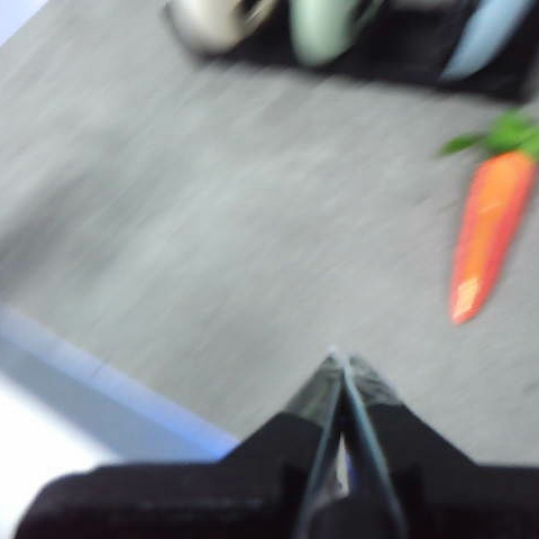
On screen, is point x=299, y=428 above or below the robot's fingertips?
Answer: Below.
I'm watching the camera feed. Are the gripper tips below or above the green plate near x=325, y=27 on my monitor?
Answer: Below.
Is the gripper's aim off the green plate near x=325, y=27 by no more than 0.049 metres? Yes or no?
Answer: No.
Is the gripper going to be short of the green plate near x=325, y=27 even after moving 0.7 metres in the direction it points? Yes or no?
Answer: No.
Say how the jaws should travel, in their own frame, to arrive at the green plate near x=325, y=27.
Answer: 0.016 metres left, 0.110 metres up and 0.400 metres forward.
